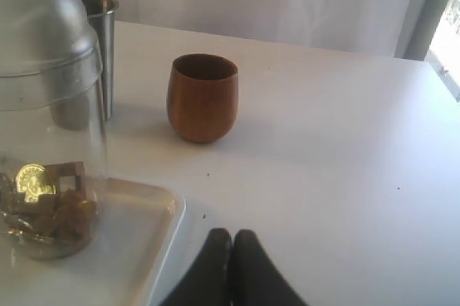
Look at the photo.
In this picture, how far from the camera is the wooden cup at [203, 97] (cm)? 39.6 cm
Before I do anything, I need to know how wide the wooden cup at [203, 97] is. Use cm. 7.2 cm
